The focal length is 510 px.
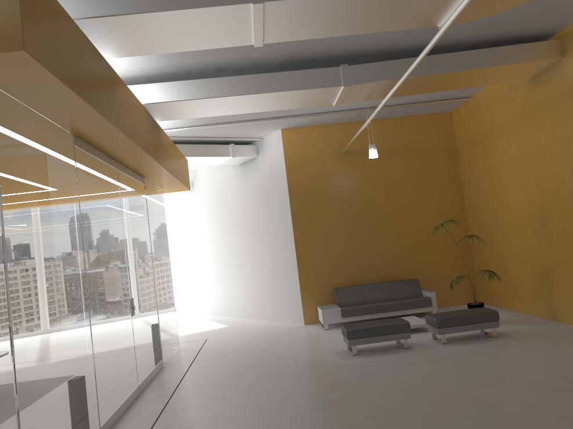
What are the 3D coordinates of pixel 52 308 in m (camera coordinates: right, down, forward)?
(-2.08, 0.84, 4.55)

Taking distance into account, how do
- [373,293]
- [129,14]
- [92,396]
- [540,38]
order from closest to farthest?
[129,14], [92,396], [540,38], [373,293]

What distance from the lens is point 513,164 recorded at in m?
9.49

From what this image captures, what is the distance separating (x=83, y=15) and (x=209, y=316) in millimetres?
11824

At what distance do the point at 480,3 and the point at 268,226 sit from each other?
7.93m

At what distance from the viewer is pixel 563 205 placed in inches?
319

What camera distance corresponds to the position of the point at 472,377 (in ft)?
19.9

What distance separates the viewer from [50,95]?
4312 mm

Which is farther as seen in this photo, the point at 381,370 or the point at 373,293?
the point at 373,293

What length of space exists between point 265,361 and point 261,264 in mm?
4824

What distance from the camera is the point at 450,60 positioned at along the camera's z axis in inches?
298

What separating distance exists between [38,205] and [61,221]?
0.51m

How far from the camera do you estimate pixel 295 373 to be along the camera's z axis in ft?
23.7

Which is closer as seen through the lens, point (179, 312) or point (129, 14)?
point (129, 14)

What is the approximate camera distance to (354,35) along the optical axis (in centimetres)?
690

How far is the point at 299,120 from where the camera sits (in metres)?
11.2

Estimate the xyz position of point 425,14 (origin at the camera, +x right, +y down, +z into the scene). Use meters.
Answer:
(1.50, -2.17, 5.55)

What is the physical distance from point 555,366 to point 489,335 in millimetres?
2090

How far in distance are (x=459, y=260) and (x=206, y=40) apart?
8.44 meters

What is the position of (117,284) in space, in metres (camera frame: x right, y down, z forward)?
(-2.20, 0.92, 6.67)

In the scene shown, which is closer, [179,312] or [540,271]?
[540,271]

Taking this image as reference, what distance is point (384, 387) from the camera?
6.08 meters

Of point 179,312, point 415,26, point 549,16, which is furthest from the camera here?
point 179,312
